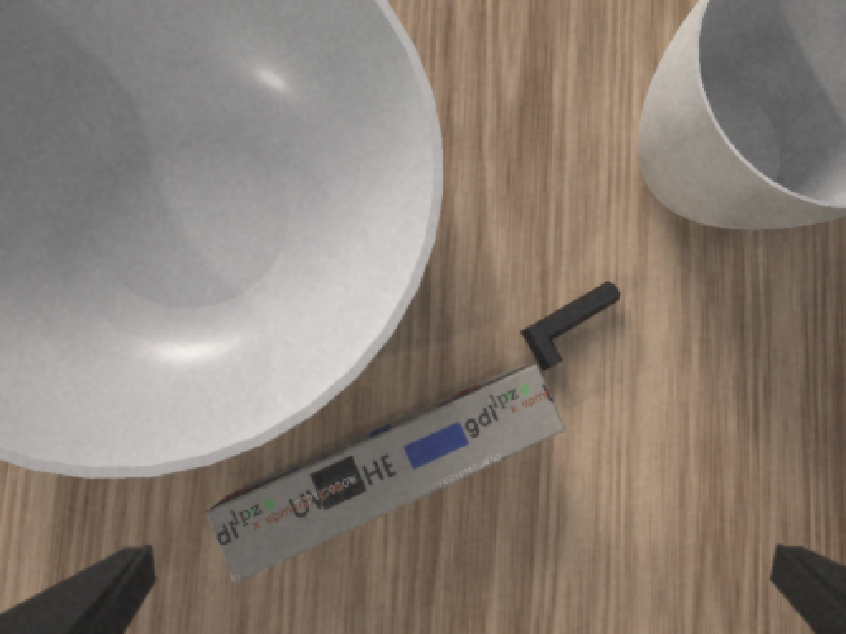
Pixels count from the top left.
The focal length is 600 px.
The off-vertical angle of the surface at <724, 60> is 20 deg.
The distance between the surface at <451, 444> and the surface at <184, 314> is 4.3 inches.
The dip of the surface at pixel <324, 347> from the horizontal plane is 55 deg.
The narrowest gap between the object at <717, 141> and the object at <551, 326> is 1.4 inches.
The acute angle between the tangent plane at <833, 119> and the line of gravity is 15 deg.
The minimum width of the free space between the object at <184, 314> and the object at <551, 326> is 2.4 inches.
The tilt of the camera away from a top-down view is 8 deg.
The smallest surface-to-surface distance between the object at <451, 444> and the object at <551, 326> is 0.3 inches.
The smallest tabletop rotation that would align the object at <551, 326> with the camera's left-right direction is 30 deg.
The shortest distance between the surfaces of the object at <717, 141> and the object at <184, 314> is 3.0 inches.
